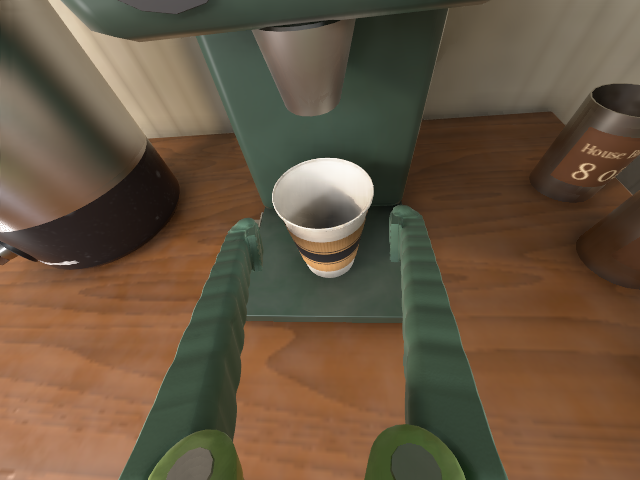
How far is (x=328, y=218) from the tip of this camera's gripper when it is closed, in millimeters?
71

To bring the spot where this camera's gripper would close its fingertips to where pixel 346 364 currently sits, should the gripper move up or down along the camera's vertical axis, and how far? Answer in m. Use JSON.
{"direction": "down", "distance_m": 0.135}

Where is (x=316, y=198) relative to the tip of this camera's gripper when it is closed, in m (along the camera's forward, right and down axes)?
(0.044, -0.008, -0.040)

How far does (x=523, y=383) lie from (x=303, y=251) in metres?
0.241

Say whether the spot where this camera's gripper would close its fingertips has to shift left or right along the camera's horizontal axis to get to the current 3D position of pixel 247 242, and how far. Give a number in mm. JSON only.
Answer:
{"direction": "left", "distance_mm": 61}

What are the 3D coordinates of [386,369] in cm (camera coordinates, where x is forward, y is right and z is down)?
(25.0, 6.7, 13.0)

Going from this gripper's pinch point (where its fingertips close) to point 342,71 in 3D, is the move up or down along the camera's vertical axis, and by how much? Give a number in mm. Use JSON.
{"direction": "up", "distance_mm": 87}

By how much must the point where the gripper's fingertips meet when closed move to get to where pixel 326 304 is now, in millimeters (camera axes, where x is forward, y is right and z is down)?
(41, 3, 78)

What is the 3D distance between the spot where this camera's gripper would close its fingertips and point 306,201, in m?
0.057

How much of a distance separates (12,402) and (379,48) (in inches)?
19.72

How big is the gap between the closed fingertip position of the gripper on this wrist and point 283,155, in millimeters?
109

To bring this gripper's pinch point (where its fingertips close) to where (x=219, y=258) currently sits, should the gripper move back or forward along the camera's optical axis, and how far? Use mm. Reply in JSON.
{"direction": "back", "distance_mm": 69}

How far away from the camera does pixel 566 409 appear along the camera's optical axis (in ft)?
0.719

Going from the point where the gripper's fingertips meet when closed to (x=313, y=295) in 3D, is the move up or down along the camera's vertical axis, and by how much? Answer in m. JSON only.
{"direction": "down", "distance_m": 0.070}

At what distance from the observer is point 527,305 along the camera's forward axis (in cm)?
27.3

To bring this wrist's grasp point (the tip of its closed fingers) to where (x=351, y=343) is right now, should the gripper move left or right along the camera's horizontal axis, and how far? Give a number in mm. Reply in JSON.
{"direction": "right", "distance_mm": 30}

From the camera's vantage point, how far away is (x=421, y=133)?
1.555ft

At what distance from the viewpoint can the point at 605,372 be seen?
23.2cm

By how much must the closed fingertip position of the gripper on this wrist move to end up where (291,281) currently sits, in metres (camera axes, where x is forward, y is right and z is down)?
(0.062, -0.038, 0.056)

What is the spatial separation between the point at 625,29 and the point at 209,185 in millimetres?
700
